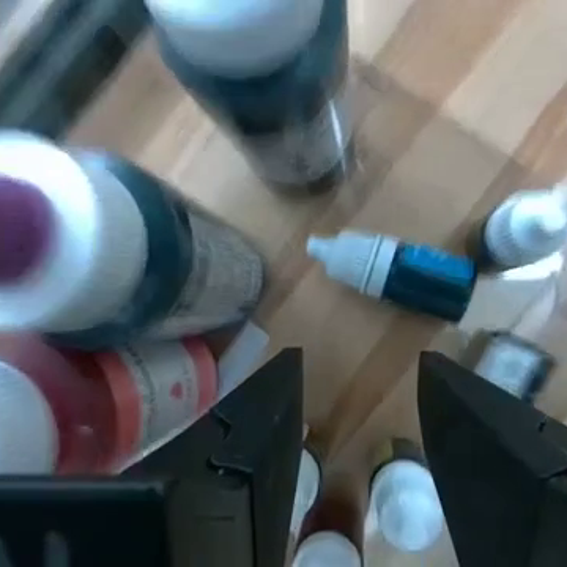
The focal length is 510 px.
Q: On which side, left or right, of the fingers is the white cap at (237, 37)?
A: Left
